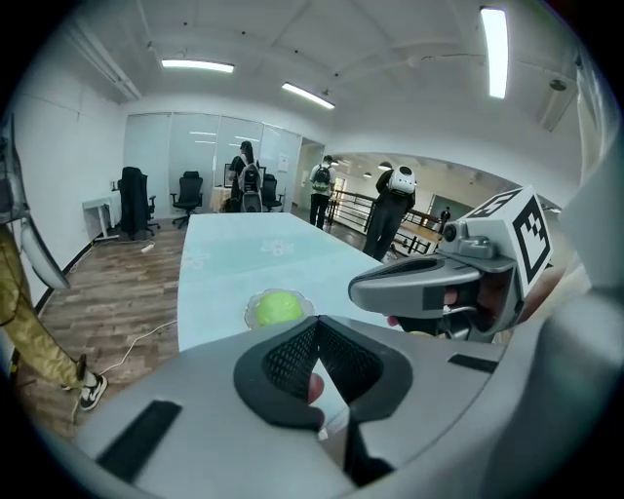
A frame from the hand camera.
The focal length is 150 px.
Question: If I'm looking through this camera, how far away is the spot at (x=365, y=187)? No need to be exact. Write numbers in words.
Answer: Four hundred sixty centimetres.

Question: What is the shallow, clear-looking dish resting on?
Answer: The dish is resting on the long, pale table.

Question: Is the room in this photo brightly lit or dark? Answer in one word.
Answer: Bright

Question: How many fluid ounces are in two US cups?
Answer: There are 16 US fluid ounces in two US cups.

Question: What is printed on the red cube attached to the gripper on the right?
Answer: The cube is white, with black square markers.

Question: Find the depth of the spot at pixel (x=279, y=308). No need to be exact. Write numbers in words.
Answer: Twenty-nine centimetres.

